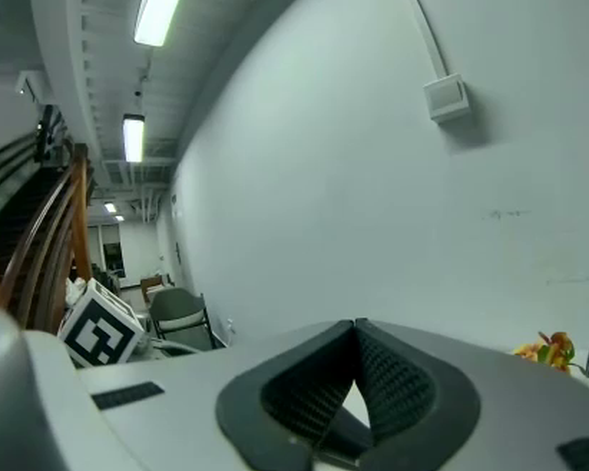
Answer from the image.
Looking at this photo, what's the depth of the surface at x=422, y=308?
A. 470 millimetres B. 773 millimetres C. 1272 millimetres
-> A. 470 millimetres
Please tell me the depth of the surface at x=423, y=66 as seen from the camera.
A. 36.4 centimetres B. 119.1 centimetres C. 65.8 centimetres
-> A. 36.4 centimetres
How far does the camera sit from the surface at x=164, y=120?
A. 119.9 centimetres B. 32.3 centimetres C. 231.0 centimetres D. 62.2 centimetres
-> C. 231.0 centimetres
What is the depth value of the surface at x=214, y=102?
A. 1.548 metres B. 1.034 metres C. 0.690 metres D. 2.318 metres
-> A. 1.548 metres
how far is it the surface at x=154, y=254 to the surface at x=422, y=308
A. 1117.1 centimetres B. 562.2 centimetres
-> B. 562.2 centimetres
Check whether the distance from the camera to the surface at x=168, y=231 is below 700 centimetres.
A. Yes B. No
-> A. Yes
